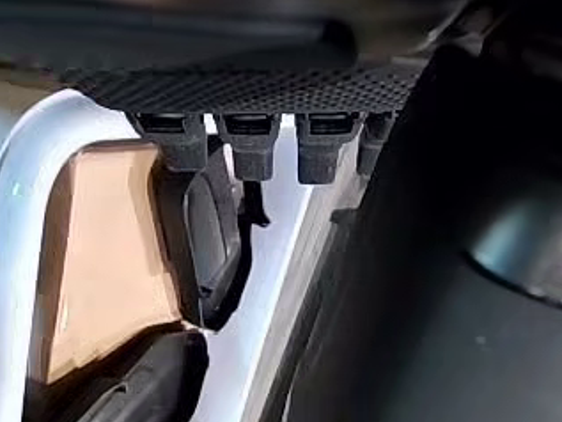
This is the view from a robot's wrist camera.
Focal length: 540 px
1. Give me the direct distance from the spot at (412, 27) to the spot at (176, 77).
A) 5 cm
B) 2 cm
C) 7 cm
D) 3 cm
A
2. Estimate depth: the spot at (550, 412).
A) 16 cm
B) 6 cm
C) 10 cm
B
3. Need depth of the spot at (231, 107) from the camera.
A) 40 cm
B) 10 cm
C) 20 cm
D) 80 cm
B
4. please estimate depth for the spot at (176, 77)
A) 9 cm
B) 5 cm
C) 3 cm
A
5. Between the spot at (484, 304) and the spot at (231, 107), how far is it?
A) 13 cm
B) 6 cm
B
6. Give me the direct distance from the spot at (195, 103) to the spot at (550, 412).
A) 12 cm
B) 7 cm
B
7. How far back from the spot at (484, 304) is the spot at (61, 376) along the optical axis?
A) 26 cm
B) 15 cm
C) 45 cm
C
8. Is the spot at (195, 103) nearer to the camera than the spot at (412, 27), or the other way round?
A) the spot at (195, 103)
B) the spot at (412, 27)
B
